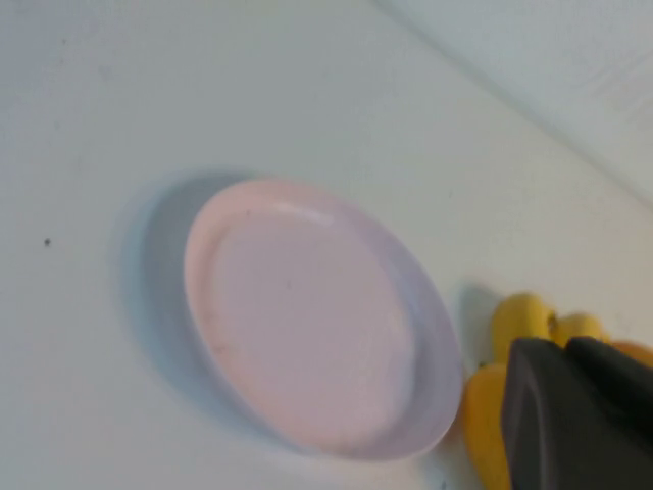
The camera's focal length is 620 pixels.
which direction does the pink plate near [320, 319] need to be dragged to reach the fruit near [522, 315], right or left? right
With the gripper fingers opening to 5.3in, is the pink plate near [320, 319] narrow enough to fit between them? No
